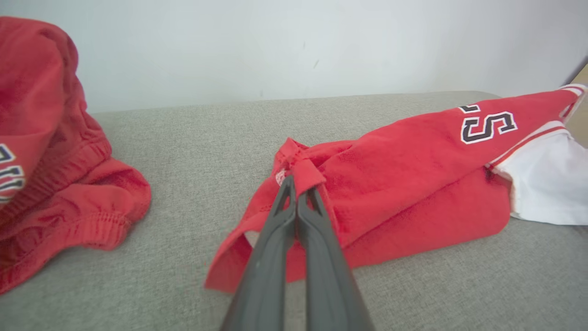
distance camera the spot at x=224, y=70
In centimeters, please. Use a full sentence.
The z-distance from the camera to the spot at x=224, y=70 is 42 cm.
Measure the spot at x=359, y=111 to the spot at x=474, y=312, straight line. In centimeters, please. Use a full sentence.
The 3D distance between the spot at x=359, y=111 and the spot at x=474, y=312 comes to 24 cm.
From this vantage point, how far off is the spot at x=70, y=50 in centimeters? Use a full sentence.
Seen from the camera, the spot at x=70, y=50 lies at a depth of 13 cm.
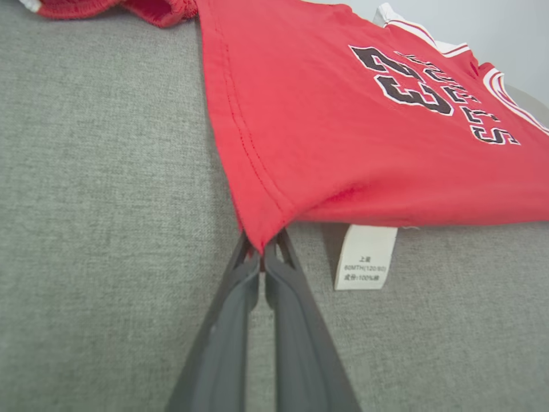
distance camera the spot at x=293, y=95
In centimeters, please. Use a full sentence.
The z-distance from the camera to the spot at x=293, y=95 is 17 cm.
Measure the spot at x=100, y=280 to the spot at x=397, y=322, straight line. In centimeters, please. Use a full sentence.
The 3D distance between the spot at x=100, y=280 and the spot at x=397, y=322 comes to 12 cm.
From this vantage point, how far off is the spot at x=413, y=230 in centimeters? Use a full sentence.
Seen from the camera, the spot at x=413, y=230 lies at a depth of 15 cm.
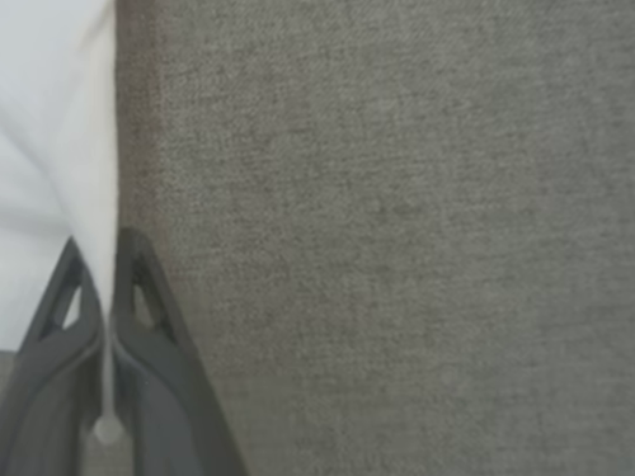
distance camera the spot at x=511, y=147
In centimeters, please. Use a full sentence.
The z-distance from the camera to the spot at x=511, y=147 is 12 cm.
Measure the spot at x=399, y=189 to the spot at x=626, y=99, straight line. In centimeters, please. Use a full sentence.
The 3D distance between the spot at x=399, y=189 and the spot at x=626, y=99 comes to 4 cm.
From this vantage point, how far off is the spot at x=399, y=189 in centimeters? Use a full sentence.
Seen from the camera, the spot at x=399, y=189 lies at a depth of 11 cm.
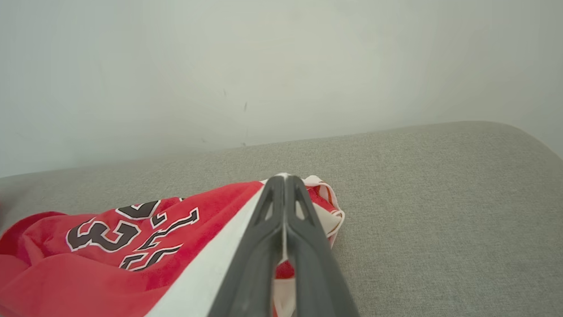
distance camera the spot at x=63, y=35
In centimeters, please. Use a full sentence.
The z-distance from the camera to the spot at x=63, y=35 is 51 cm.
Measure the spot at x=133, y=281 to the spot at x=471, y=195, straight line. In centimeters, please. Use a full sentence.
The 3D distance between the spot at x=133, y=281 and the spot at x=471, y=195 comes to 32 cm.
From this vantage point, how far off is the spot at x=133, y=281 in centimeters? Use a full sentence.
Seen from the camera, the spot at x=133, y=281 lies at a depth of 21 cm.
